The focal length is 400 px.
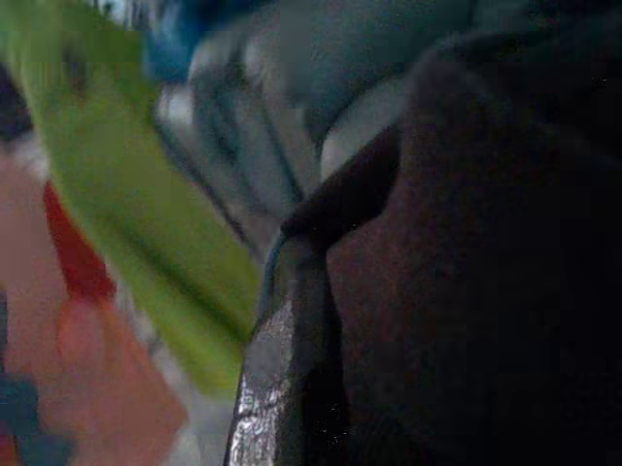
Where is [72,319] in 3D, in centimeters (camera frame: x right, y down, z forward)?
(-29.6, 10.5, 48.0)

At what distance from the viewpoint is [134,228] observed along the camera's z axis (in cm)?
40.2

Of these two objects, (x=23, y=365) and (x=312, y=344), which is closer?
(x=312, y=344)

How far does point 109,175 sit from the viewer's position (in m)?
0.40

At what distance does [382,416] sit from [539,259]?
33 millimetres

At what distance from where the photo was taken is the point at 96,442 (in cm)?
45.3

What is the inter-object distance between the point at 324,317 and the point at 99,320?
540mm

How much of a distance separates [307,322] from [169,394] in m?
0.60

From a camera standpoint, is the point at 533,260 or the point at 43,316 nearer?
the point at 533,260

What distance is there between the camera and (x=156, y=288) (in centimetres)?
39.4

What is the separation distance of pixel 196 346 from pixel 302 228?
0.39 meters

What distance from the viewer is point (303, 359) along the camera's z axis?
0.185 ft

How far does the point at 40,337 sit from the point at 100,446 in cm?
14.4

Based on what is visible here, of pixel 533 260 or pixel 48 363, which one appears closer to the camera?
pixel 533 260

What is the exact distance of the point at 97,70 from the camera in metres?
0.43

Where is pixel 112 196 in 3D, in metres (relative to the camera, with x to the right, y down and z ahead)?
(-0.201, -0.037, 0.391)

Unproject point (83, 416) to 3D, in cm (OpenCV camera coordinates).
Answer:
(-26.5, 20.9, 45.1)

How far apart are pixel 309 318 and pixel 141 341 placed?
1.860ft

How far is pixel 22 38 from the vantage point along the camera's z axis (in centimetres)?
34.8

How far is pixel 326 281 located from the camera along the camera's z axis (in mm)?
69

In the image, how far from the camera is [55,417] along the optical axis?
1.394ft
